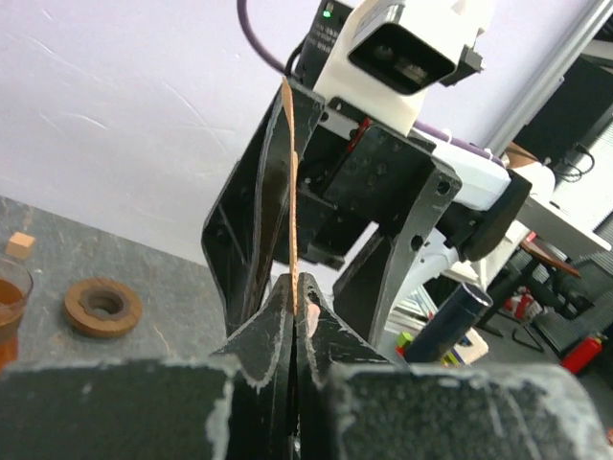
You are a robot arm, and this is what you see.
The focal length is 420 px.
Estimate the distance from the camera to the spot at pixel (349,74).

8.3 inches

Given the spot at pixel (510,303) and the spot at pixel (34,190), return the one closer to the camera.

The spot at pixel (34,190)

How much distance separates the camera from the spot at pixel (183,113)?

27.0 inches

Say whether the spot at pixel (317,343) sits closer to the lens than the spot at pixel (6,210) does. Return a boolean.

True

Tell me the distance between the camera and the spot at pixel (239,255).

8.4 inches

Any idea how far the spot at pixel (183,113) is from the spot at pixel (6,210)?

12.4 inches

